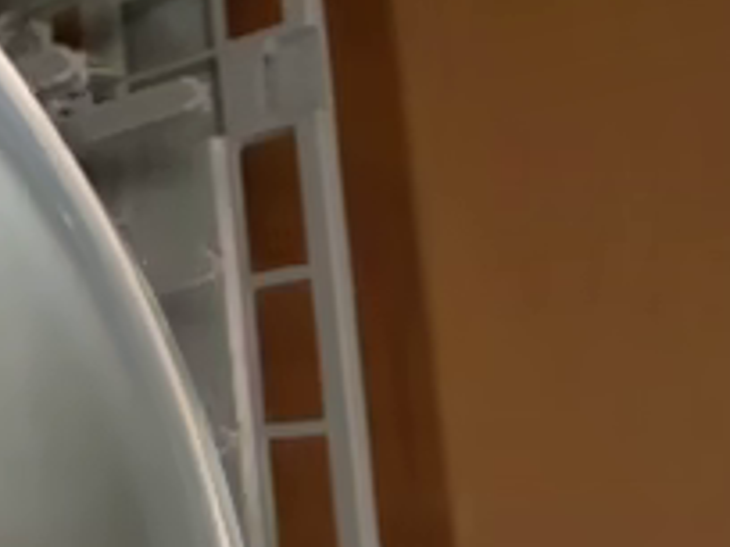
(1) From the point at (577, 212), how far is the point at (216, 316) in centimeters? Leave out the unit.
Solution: 27
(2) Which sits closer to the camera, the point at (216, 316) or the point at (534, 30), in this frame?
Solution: point at (216, 316)
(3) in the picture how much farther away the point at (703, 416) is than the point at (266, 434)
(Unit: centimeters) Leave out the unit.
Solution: 17
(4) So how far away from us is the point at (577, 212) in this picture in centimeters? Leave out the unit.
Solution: 60
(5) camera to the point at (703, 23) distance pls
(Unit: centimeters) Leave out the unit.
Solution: 57
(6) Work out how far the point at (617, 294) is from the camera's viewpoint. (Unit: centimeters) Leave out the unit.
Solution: 59
